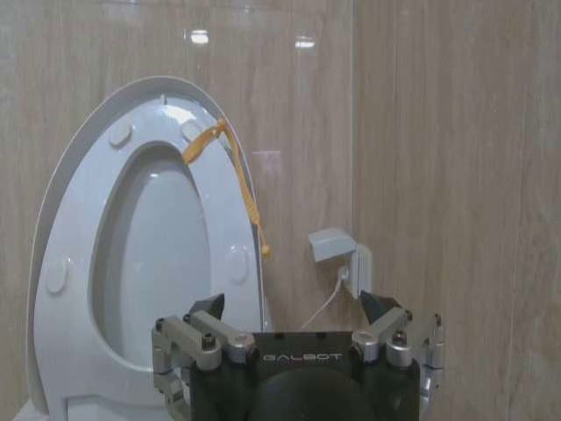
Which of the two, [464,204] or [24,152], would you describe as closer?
[464,204]

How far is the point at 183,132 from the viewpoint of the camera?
43.8cm

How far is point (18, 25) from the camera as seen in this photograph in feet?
2.141

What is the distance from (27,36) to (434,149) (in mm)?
886

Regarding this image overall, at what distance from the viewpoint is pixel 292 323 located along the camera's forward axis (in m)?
0.733

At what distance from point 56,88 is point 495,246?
35.13 inches

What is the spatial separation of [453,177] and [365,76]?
35.1cm

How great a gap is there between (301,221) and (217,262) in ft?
1.157

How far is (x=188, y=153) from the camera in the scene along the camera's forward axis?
0.436 meters

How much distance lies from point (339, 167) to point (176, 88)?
438 mm

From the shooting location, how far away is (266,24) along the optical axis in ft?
2.390

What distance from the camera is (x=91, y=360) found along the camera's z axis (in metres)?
0.397

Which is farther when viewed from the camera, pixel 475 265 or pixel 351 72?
pixel 351 72

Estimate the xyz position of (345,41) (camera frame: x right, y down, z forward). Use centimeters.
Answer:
(16.6, -34.4, 75.6)

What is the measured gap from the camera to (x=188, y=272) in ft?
1.492

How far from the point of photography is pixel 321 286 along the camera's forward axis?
29.51 inches

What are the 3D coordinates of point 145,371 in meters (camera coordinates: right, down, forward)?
(-0.197, 0.169, 0.400)

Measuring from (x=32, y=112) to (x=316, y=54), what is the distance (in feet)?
2.267

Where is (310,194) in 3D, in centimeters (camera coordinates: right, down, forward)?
(7.1, -3.7, 73.6)

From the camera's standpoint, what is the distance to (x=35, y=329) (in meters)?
0.389

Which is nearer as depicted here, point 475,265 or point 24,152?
point 475,265
